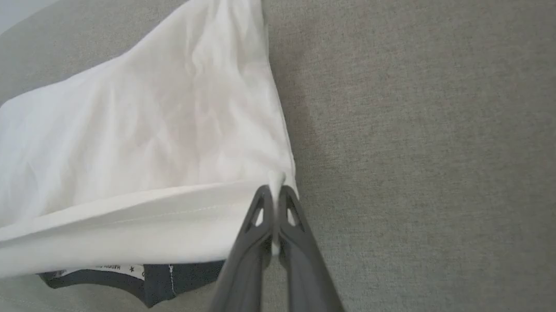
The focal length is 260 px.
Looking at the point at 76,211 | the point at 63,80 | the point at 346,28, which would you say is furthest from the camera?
the point at 63,80

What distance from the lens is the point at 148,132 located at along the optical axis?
6.57 inches

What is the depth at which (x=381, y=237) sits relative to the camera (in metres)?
0.149

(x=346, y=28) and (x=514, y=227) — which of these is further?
(x=346, y=28)

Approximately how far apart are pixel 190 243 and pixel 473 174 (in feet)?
0.536

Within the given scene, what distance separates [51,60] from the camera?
309 millimetres

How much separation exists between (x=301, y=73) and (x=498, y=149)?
13.3cm

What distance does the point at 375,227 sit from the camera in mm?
151

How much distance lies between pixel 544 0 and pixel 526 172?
0.124 meters

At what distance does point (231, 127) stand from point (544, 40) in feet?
0.673

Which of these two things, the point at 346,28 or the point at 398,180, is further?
the point at 346,28

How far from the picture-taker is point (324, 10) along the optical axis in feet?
0.683

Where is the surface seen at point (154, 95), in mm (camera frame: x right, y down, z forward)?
(-82, -40, 168)

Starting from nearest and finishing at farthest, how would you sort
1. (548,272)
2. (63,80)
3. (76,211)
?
(548,272) < (76,211) < (63,80)

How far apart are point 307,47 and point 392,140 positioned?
97 mm

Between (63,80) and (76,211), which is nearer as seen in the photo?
(76,211)

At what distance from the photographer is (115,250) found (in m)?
0.148

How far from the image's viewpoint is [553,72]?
0.146 meters

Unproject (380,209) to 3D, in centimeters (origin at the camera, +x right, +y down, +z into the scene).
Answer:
(6.1, 3.2, 15.3)

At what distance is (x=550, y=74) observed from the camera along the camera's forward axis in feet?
0.481

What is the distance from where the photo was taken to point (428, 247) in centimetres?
14.2

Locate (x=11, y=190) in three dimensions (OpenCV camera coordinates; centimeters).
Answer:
(-23.0, 3.0, 20.8)

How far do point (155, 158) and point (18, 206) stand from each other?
151 millimetres
